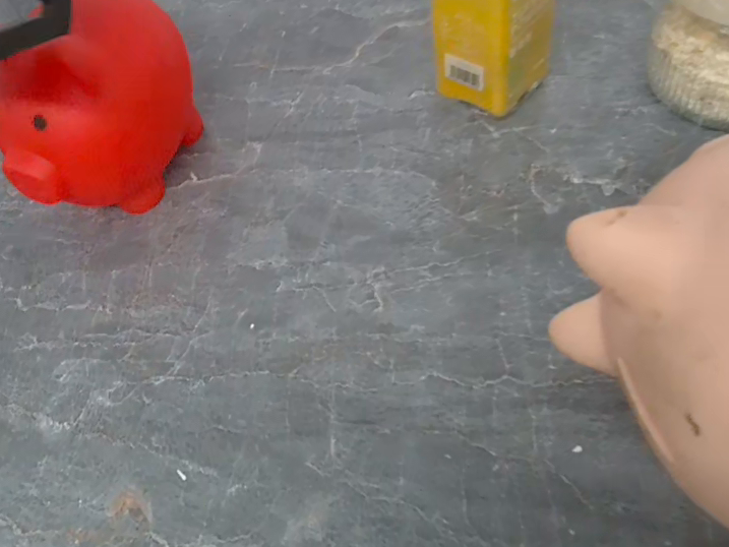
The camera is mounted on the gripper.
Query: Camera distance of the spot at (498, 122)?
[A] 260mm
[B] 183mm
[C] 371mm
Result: C
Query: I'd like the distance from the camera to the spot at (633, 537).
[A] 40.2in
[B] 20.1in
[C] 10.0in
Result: C
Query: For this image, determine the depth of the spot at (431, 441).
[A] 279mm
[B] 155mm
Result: A
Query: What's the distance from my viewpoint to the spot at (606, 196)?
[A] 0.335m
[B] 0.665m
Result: A
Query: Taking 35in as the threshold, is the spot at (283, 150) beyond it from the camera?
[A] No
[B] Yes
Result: A
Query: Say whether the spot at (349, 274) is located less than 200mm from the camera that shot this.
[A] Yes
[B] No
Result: B
